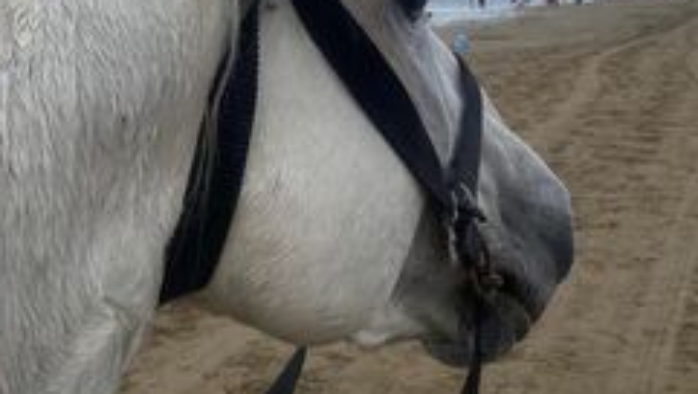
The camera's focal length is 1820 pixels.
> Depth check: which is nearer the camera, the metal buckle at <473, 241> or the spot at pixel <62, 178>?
spot at pixel <62, 178>
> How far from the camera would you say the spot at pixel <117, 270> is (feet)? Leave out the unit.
4.0
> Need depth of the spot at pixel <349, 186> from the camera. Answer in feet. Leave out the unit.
4.4
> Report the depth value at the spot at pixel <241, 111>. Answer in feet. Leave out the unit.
4.3
